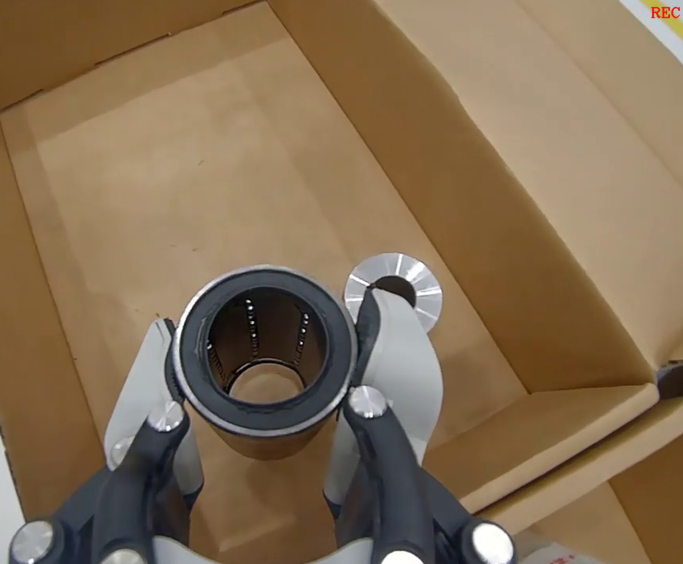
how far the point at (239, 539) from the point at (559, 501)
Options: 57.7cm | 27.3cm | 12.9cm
12.9cm
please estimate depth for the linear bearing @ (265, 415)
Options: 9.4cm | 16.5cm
9.4cm
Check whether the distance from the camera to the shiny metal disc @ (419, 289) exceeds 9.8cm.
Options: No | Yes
Yes
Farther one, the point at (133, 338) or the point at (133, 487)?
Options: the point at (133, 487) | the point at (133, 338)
the point at (133, 338)
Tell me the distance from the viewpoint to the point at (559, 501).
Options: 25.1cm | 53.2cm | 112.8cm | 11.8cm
11.8cm
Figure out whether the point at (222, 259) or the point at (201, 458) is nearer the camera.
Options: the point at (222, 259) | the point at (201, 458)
the point at (201, 458)
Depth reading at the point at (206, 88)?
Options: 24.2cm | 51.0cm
24.2cm
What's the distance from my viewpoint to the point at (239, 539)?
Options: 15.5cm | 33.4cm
15.5cm
